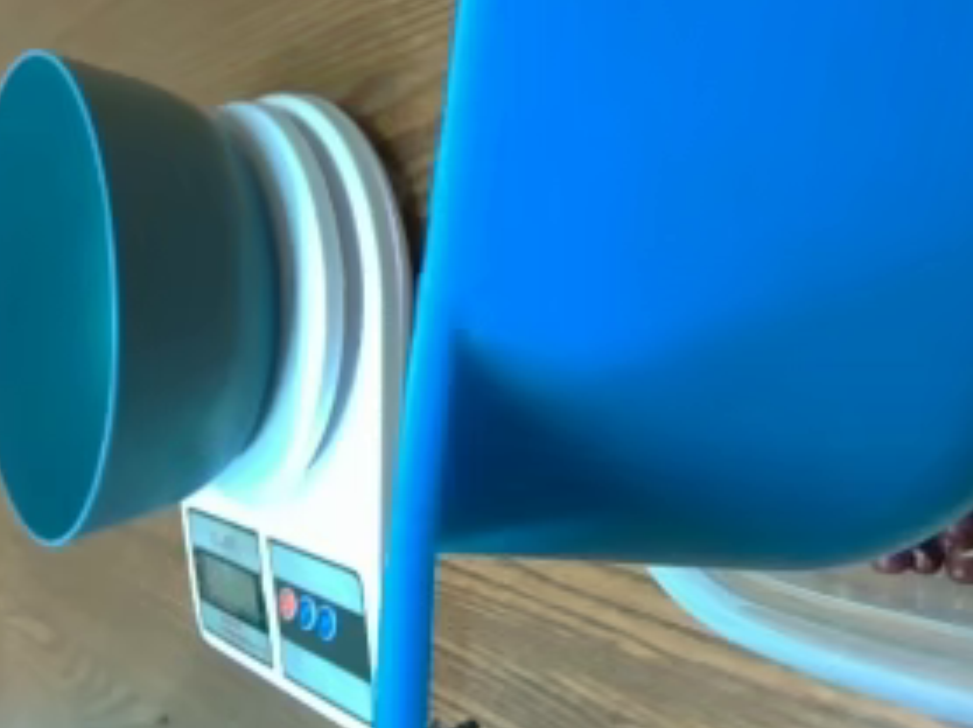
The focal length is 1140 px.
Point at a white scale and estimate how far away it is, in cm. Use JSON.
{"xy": [288, 519], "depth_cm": 40.9}
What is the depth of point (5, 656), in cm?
81.8
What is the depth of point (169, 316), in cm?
32.2
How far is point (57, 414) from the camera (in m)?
0.448
